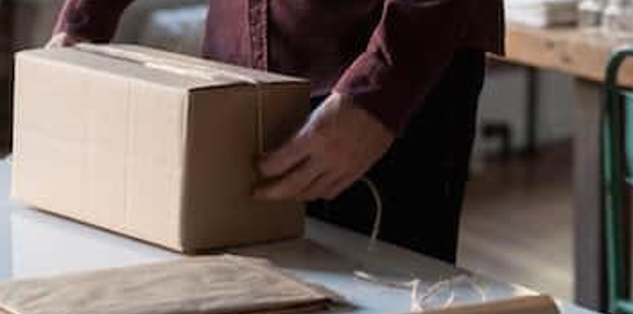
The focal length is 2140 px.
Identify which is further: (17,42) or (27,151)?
(17,42)

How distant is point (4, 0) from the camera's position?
505 cm

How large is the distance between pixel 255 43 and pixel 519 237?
2.81 m

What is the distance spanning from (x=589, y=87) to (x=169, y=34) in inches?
65.0

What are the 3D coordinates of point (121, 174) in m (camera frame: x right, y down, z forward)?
(-0.20, 0.02, 2.22)

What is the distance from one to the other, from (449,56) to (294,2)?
0.87 ft

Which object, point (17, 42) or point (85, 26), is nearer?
point (85, 26)

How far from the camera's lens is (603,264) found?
377cm

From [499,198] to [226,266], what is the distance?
11.9 ft

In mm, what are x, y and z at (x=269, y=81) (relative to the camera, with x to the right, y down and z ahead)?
(-48, -77, 2188)

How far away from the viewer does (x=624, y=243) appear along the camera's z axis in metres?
3.54

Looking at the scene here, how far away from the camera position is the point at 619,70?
3511mm

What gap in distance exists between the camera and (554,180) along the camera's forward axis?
5.86 m

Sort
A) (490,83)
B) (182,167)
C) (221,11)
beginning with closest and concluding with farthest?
(182,167) < (221,11) < (490,83)

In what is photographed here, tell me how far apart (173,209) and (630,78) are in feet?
5.02

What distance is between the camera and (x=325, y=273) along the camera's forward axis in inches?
83.9

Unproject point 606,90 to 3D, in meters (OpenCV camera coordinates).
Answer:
(0.45, -0.10, 3.31)

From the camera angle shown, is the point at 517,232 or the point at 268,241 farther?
the point at 517,232

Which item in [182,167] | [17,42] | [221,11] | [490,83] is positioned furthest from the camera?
[490,83]

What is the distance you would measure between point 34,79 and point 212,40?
0.39 m

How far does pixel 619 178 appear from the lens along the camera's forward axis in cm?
334

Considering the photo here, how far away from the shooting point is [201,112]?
2.13 m

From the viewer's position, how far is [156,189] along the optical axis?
2.18 metres
